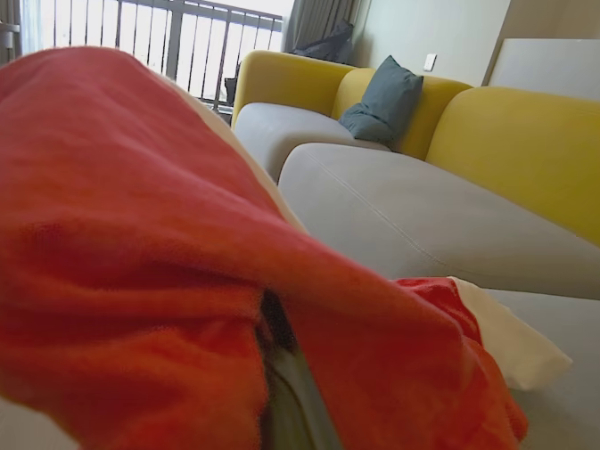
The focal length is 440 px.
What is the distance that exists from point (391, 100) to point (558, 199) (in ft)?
2.84

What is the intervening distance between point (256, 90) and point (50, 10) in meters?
1.89

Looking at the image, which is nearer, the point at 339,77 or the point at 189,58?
the point at 339,77

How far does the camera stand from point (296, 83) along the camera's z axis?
109.29 inches

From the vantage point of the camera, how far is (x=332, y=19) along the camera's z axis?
11.521ft

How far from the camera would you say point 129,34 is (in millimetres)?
3376

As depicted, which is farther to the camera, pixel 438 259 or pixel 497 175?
pixel 497 175

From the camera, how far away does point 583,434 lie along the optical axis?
1.342 feet

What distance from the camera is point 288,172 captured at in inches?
65.91

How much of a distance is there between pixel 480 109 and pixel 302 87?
1354mm

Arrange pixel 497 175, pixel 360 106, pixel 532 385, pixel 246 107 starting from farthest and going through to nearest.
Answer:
pixel 246 107 > pixel 360 106 > pixel 497 175 > pixel 532 385

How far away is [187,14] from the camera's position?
3.45m

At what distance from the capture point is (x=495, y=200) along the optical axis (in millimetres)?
1245

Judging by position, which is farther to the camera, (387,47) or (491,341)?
(387,47)

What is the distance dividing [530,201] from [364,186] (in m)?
0.50

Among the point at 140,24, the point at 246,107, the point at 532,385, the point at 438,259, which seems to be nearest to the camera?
the point at 532,385

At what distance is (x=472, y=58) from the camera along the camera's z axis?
2159 millimetres

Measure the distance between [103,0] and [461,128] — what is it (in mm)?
2948

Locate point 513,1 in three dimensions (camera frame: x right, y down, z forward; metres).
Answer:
(0.899, -0.954, 1.996)

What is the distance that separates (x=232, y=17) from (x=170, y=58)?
0.60m

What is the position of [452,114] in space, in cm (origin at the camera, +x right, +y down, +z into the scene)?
(58.2, -42.9, 181.4)

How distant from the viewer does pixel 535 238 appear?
1009 mm

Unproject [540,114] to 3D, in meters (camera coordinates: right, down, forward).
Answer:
(0.702, -0.327, 1.410)
